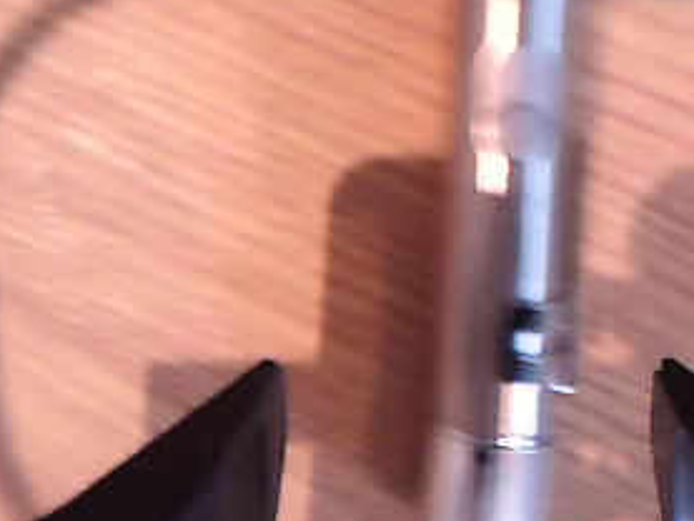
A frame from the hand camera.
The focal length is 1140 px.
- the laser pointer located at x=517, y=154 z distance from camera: 14 cm
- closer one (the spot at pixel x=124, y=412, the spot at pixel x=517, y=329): the spot at pixel x=517, y=329
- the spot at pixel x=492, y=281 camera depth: 14 cm
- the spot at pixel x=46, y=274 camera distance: 17 cm
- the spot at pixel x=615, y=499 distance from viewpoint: 17 cm
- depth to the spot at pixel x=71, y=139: 16 cm
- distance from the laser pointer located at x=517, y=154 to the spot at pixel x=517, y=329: 2 cm
